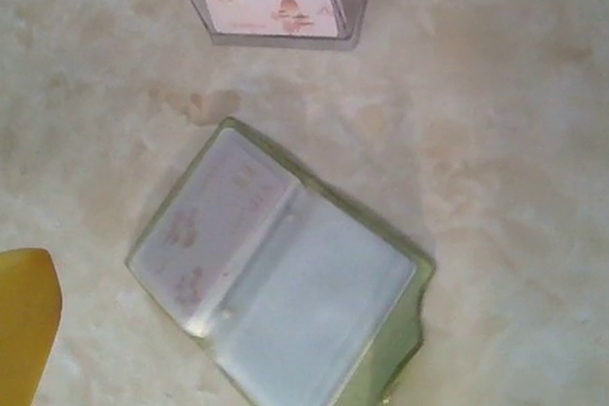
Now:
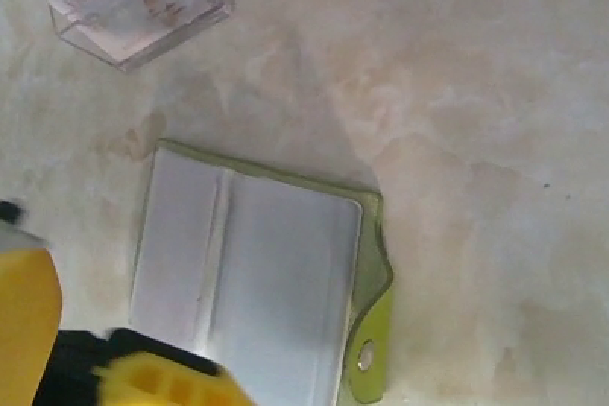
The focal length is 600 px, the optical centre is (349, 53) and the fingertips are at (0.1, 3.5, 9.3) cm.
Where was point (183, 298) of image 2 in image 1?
[207, 267]
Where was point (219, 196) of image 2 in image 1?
[278, 197]
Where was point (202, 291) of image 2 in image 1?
[231, 269]
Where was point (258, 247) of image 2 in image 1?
[302, 257]
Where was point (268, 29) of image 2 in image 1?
[380, 80]
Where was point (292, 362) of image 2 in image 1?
[298, 364]
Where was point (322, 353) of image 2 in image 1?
[331, 369]
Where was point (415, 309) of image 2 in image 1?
[430, 370]
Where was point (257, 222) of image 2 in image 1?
[308, 236]
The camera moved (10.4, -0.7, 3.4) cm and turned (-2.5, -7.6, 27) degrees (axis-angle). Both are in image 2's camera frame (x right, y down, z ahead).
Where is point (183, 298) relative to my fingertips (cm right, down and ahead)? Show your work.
Same point in image 1: (207, 267)
Lens distortion: small
Without the rotation = (207, 267) rotated by (2.5, 7.6, -27) degrees = (390, 258)
Shift in x = 390 - 183 = 207 px
Pixels from centre = 390 - 349 = 41 px
Depth = (focal length * move right - pixels from centre * move ahead) / shift = (600 * 10.4 - 41 * 3.4) / 207 = (6240 - 139.4) / 207 = 6100.6 / 207 = 29.5 cm
Right of the camera = (x - centre x) * depth / focal length = (183 - 349) * 29.5 / 600 = -8.2 cm
Down from the camera = (y - centre y) * depth / focal length = (298 - 53) * 29.5 / 600 = 12.0 cm
Offset = (right, down, depth) - fingertips = (-8.2, 12.0, 29.5) - (0.1, 3.5, 9.3) = (-8.3, 8.5, 20.2) cm
Between the fingers? no
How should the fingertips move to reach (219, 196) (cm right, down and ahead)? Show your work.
Same point in image 1: (278, 197)
Lens distortion: small
Without the rotation = (278, 197) rotated by (2.5, 7.6, -27) degrees = (422, 169)
Shift in x = 422 - 219 = 203 px
Pixels from centre = 422 - 349 = 73 px
Depth = (focal length * move right - pixels from centre * move ahead) / shift = (600 * 10.4 - 73 * 3.4) / 203 = (6240 - 248.2) / 203 = 5991.8 / 203 = 29.5 cm
Right of the camera = (x - centre x) * depth / focal length = (219 - 349) * 29.5 / 600 = -6.4 cm
Down from the camera = (y - centre y) * depth / focal length = (196 - 53) * 29.5 / 600 = 7.0 cm
Offset = (right, down, depth) - fingertips = (-6.4, 7.0, 29.5) - (0.1, 3.5, 9.3) = (-6.5, 3.5, 20.2) cm
Between the fingers? no
